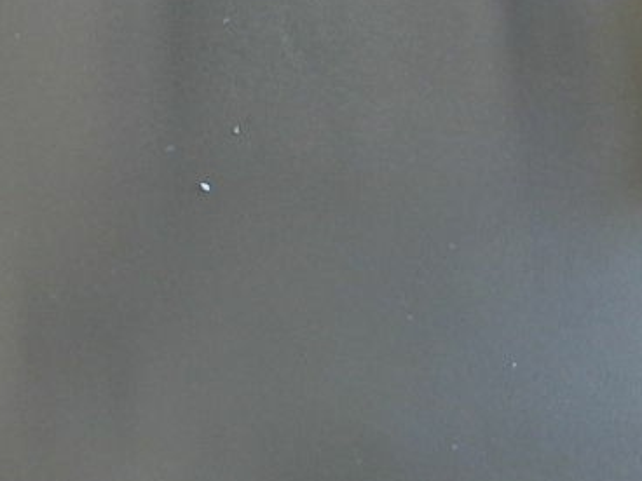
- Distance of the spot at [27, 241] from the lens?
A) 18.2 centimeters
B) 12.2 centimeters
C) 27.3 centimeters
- C
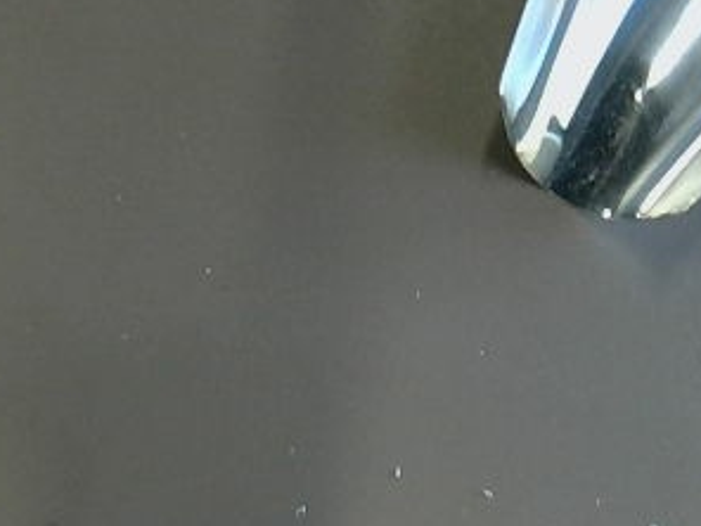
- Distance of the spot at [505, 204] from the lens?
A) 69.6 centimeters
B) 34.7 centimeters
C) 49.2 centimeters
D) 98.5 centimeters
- B
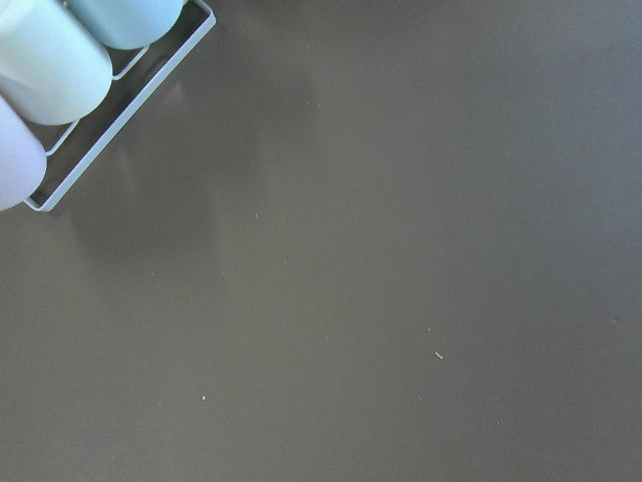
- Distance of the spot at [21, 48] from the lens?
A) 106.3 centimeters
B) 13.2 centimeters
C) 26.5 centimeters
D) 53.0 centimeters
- C
